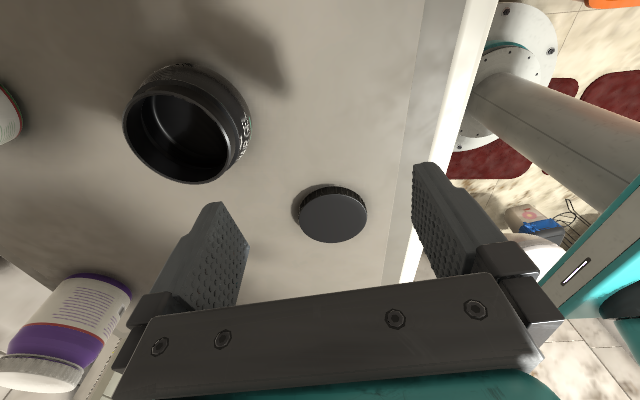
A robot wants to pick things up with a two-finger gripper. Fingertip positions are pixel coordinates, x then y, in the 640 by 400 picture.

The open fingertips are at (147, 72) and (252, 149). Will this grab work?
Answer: Yes

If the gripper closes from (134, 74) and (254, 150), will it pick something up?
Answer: Yes

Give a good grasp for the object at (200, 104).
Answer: [[149, 69], [247, 154]]

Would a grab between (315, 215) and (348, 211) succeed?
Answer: No

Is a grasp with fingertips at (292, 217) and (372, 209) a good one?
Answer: Yes

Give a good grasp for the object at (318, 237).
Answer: [[291, 217], [373, 209]]

